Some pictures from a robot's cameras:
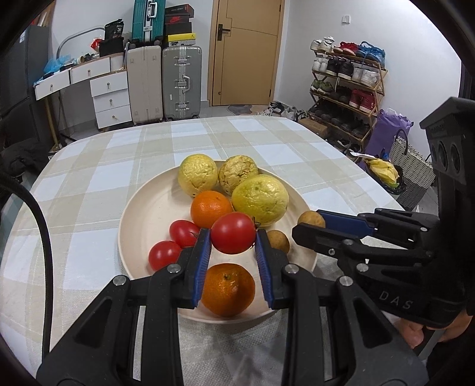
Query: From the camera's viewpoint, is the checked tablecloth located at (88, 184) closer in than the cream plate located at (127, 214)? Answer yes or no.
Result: No
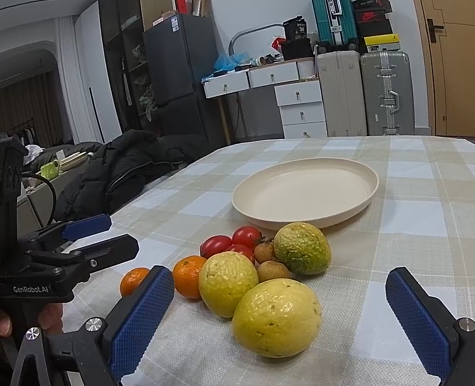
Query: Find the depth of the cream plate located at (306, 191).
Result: 374 mm
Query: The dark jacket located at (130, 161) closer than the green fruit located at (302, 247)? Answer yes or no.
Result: No
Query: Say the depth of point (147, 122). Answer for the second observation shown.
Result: 2827 mm
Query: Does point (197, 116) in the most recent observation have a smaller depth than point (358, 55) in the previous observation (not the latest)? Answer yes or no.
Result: No
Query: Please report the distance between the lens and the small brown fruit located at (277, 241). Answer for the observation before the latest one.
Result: 166 mm
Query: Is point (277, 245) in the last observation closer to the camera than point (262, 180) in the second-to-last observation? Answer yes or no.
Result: No
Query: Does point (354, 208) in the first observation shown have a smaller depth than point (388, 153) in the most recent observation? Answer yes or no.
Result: Yes
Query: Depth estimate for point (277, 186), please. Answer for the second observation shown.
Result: 420 mm
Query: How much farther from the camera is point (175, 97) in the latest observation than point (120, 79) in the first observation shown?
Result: 1054 mm
